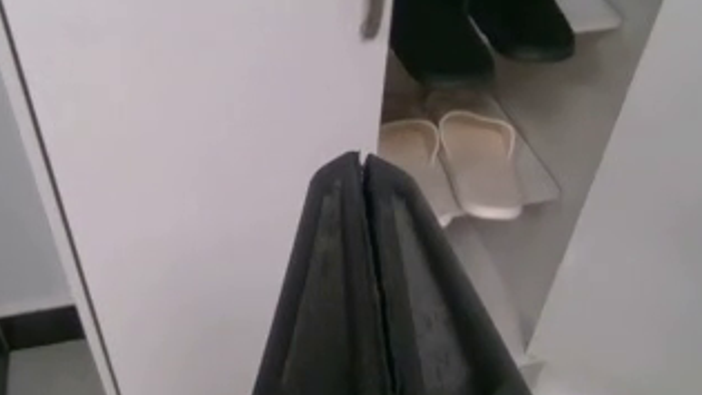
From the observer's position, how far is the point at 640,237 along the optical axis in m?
0.81

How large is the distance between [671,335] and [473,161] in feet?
1.02

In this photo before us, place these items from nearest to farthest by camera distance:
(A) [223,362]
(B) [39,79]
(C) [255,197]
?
(B) [39,79] → (C) [255,197] → (A) [223,362]

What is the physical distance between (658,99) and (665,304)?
265mm

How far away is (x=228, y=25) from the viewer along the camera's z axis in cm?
52.6

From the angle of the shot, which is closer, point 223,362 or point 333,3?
point 333,3

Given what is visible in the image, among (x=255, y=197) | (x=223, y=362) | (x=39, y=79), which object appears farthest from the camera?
(x=223, y=362)

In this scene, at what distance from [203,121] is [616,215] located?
468mm

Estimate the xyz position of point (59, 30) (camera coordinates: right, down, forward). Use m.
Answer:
(-0.202, -0.115, 0.492)

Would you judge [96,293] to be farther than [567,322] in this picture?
No

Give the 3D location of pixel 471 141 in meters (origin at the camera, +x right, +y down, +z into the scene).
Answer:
(0.141, -0.066, 0.885)

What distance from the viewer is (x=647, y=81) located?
2.313ft

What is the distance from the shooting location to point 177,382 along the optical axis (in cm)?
84.2

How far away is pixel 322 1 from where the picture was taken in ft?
1.75

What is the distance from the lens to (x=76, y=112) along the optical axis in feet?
1.78

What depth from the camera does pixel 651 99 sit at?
715 mm

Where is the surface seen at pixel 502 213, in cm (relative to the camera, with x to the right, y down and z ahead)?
(16.3, 1.8, 80.8)

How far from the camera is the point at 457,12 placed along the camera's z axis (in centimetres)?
68.5

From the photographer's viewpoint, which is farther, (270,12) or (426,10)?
(426,10)

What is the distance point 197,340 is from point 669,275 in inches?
20.74

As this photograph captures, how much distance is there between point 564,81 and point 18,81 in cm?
56.7

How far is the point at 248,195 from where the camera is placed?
65.1cm

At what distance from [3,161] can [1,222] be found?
0.10m
